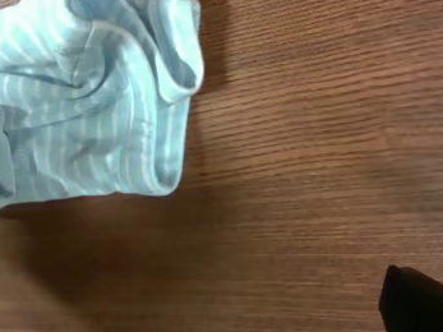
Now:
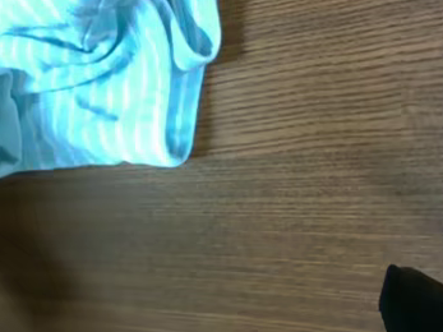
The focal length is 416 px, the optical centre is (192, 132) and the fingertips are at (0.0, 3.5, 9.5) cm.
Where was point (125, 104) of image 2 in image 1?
[114, 135]
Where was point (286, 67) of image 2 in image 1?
[268, 94]
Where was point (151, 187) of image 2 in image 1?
[144, 214]
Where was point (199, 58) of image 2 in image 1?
[184, 90]
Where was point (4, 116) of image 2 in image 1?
out of view
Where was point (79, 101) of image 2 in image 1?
[70, 134]
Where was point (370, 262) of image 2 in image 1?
[361, 281]
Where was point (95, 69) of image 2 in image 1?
[84, 104]
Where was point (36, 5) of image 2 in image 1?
[25, 45]
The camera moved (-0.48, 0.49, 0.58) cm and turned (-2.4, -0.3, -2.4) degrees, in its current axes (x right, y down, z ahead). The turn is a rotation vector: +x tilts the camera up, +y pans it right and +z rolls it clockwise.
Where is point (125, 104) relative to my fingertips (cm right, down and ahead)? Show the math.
Same point in image 1: (114, 135)
Lens distortion: small, but the parallax is too slight for a reliable depth
Estimated depth ≈ 19.5 cm
Right of the camera = (x − centre x) × depth ÷ focal length = (125 − 192) × 19.5 ÷ 416 = -3.1 cm
Down from the camera = (y − centre y) × depth ÷ focal length = (104 − 132) × 19.5 ÷ 416 = -1.3 cm
From the fingertips = (right, down, depth) − fingertips = (-3.1, -1.3, 19.5) − (0.0, 3.5, 9.5) = (-3.1, -4.8, 10.0) cm
Is that point where the fingertips would close? no
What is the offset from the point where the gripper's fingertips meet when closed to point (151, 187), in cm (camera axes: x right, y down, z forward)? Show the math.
Same point in image 1: (144, 214)
Lens distortion: small
Corrected for the turn = (144, 214) rotated by (2.4, 0.3, 2.4) degrees = (144, 194)
Shift in x = 144 − 151 = -7 px, too small to triangulate
Estimated depth ≈ 21.4 cm
Right of the camera = (x − centre x) × depth ÷ focal length = (151 − 192) × 21.4 ÷ 416 = -2.1 cm
Down from the camera = (y − centre y) × depth ÷ focal length = (187 − 132) × 21.4 ÷ 416 = 2.8 cm
From the fingertips = (right, down, depth) − fingertips = (-2.1, 2.8, 21.4) − (0.0, 3.5, 9.5) = (-2.1, -0.7, 11.9) cm
Is that point where the fingertips would close? no
